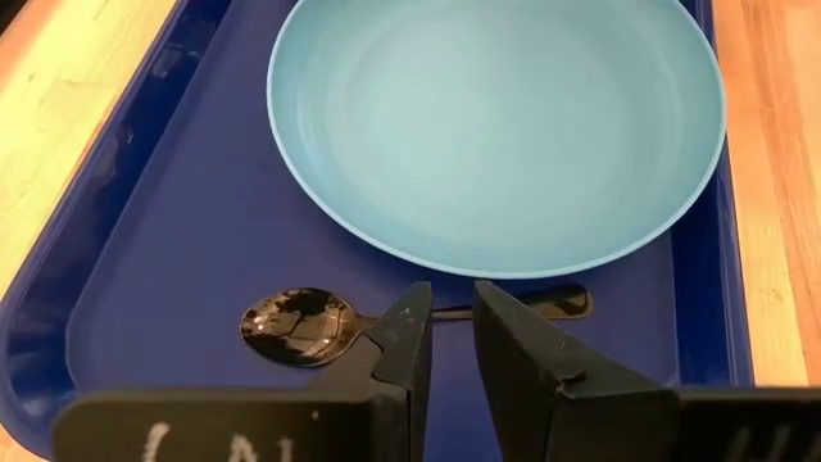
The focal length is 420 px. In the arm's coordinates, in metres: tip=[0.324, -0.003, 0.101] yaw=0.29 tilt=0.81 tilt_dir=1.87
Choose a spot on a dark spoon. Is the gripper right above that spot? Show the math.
Dark spoon: pixel (294, 320)
Where the gripper would land: (438, 368)
Gap right in the image ≈ -0.067 m
Gap up in the image ≈ 0.019 m
Image right, in the arm's axes = (cos(yaw), sin(yaw)) = (cos(0.29), sin(0.29)) = (0.958, 0.286)
Image up, in the arm's axes = (-sin(yaw), cos(yaw)) = (-0.286, 0.958)
Move = gap right * image right + gap up * image up = -0.067 * (0.958, 0.286) + 0.019 * (-0.286, 0.958) = (-0.070, -0.001) m
Target = tip + move = (0.324, -0.003) + (-0.070, -0.001) = (0.254, -0.004) m
Length of the move = sqrt((-0.070)^2 + (-0.001)^2) = 0.070 m
Lined up (within 0.02 m)? 0.070 >= 0.02, so no
